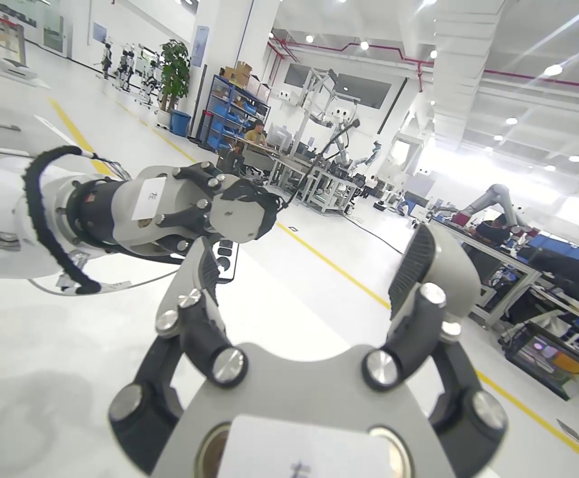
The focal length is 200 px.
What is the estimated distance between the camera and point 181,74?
440.7cm

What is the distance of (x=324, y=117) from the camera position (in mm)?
4703

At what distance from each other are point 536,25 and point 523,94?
1.435 meters

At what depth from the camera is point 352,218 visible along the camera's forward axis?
4885 millimetres

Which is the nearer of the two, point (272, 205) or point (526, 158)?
point (272, 205)

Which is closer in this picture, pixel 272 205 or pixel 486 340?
pixel 272 205

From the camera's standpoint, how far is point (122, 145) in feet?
9.207

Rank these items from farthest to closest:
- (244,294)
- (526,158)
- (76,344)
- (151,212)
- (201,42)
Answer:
(526,158)
(201,42)
(244,294)
(76,344)
(151,212)

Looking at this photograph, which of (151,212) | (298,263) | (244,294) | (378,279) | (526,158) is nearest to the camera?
(151,212)

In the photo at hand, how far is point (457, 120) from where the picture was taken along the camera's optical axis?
5377 millimetres

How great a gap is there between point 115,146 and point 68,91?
8.251 feet

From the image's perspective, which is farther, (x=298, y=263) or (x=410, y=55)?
(x=410, y=55)

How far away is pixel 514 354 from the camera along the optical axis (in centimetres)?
203.1

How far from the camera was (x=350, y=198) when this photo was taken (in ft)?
15.571

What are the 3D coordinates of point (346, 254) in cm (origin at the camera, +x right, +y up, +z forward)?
(56.8, -43.9, 288.4)

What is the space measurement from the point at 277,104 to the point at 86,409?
637.2cm

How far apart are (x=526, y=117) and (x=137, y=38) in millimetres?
9085

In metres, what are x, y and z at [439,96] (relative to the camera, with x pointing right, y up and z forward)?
(3.097, 2.956, 4.697)

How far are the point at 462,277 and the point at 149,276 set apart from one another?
1.749ft

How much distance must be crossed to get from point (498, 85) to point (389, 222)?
3.645m

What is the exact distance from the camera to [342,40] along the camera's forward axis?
218.97 inches

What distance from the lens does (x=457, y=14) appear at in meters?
2.998

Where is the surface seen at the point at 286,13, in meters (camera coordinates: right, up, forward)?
(-0.518, 5.370, 5.158)
